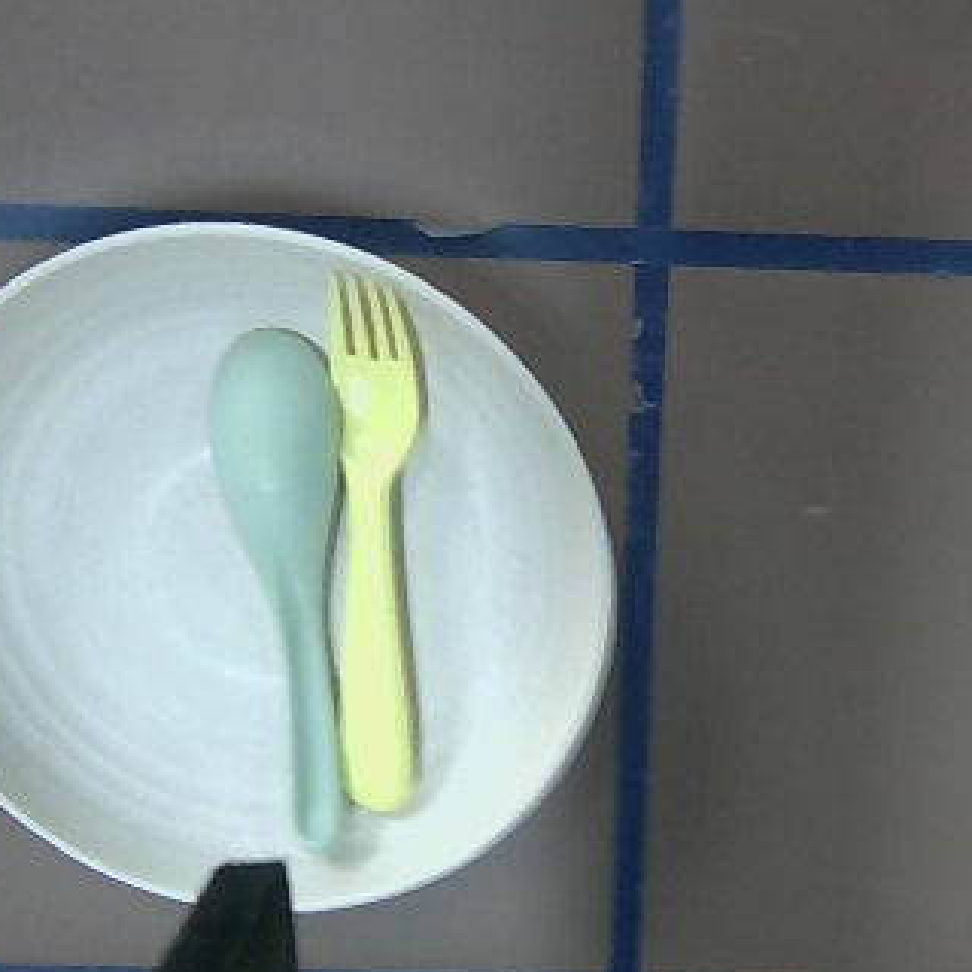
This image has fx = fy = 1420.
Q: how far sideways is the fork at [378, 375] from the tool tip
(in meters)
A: 0.081 meters to the left
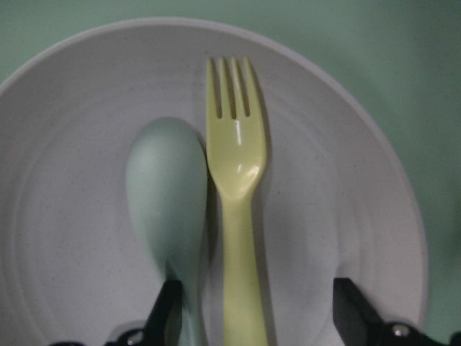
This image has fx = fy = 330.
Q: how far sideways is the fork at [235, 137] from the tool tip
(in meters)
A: 0.010 meters to the left
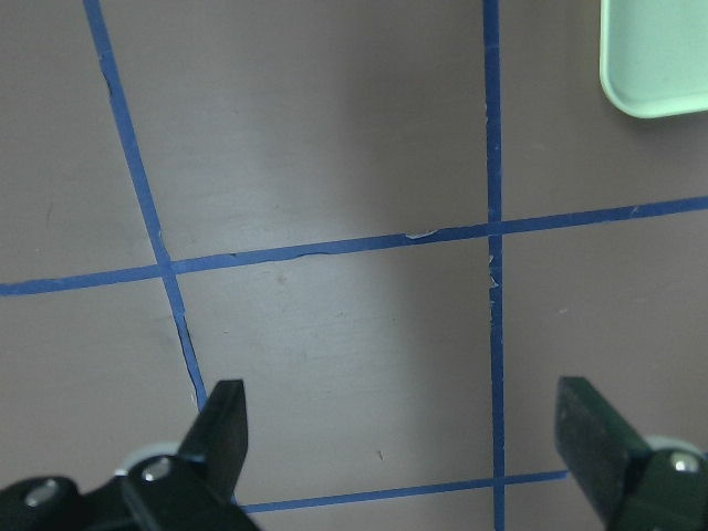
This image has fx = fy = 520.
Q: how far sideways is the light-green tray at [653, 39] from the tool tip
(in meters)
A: 0.168 meters to the right
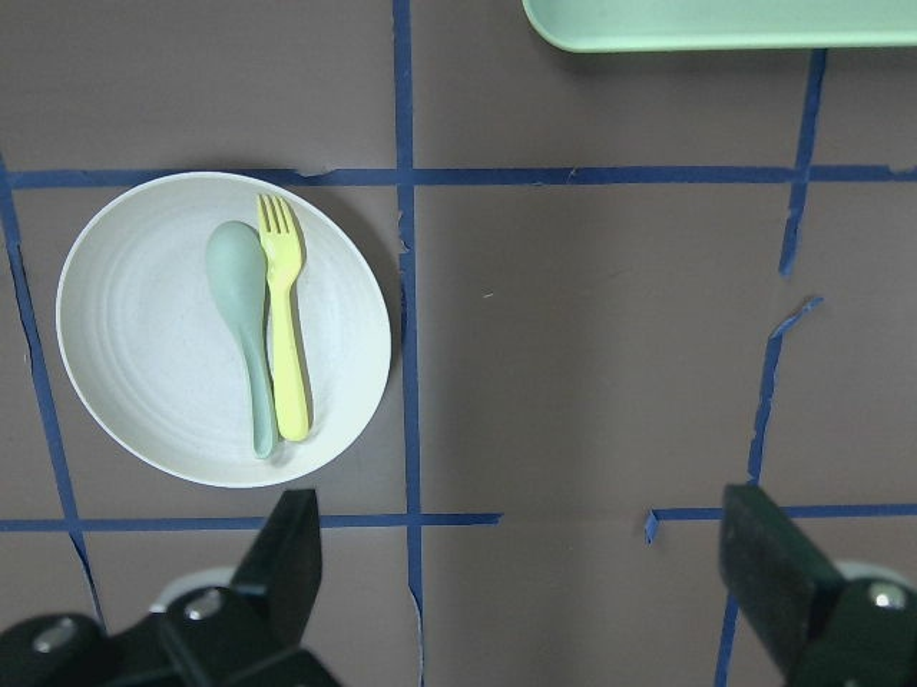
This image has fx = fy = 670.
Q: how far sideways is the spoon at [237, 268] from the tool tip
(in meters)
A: 0.159 meters to the left
